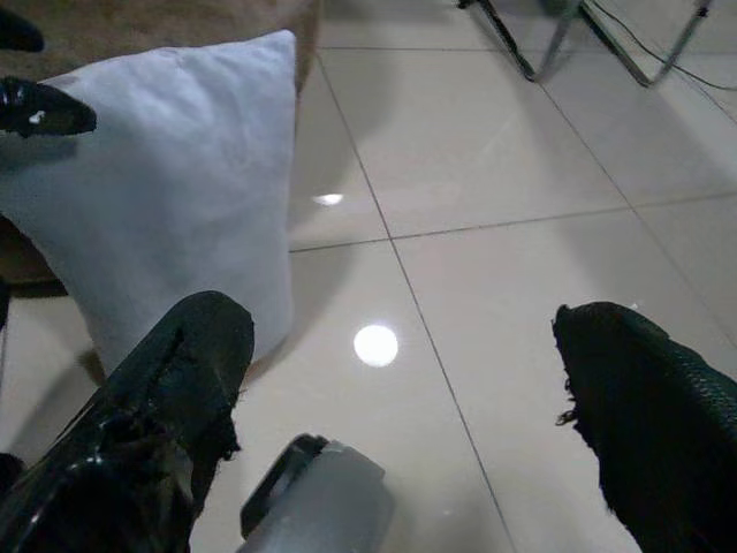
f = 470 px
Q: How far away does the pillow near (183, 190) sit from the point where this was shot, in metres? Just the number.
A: 0.371
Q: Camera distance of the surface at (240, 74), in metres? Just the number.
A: 0.370
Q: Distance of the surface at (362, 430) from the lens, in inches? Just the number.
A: 24.2
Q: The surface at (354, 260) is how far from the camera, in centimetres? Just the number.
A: 77.3
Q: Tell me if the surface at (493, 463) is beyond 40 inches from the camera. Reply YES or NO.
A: NO
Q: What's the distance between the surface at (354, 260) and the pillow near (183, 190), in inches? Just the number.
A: 16.7
